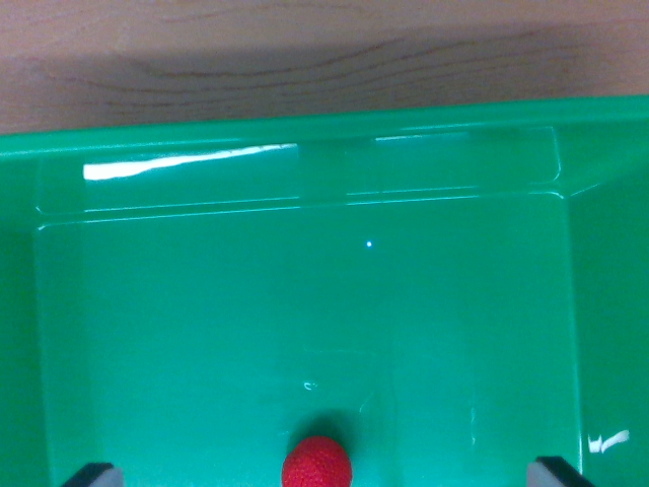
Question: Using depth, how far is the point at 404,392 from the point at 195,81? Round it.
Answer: Approximately 14 centimeters.

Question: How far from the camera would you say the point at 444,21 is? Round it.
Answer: The depth is 23 centimeters.

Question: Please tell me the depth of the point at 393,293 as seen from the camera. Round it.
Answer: About 23 centimeters.

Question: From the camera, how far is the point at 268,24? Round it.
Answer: The point at 268,24 sits about 23 centimeters away.

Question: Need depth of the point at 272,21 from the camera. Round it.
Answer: About 23 centimeters.

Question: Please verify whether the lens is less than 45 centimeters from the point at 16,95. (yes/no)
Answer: yes

